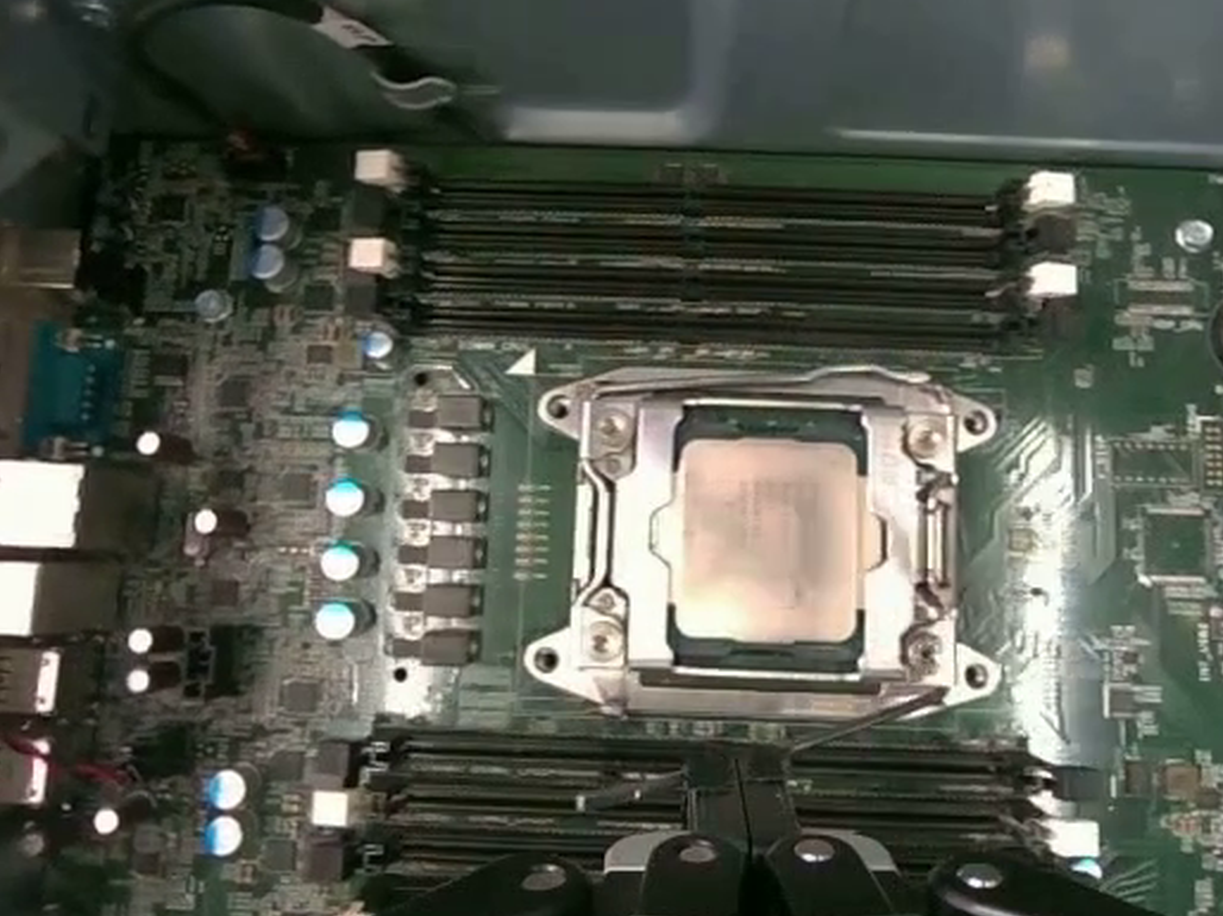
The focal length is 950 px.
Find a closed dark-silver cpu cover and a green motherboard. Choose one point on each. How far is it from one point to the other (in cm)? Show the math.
Closed dark-silver cpu cover: pixel (941, 531), depth ≈ 20.5 cm
Green motherboard: pixel (1181, 536), depth ≈ 21.1 cm
Offset across the image ≈ 5.6 cm
Depth offset = 21.1 - 20.5 = 0.6 cm
Straight-line distance = sqrt(offset across the image^2 + depth offset^2) = sqrt(5.6^2 + 0.6^2) = 5.6 cm
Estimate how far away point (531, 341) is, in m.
0.216
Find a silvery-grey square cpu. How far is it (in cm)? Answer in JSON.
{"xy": [764, 546], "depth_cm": 20.2}
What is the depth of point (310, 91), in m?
0.205
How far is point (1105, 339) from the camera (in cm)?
21.7
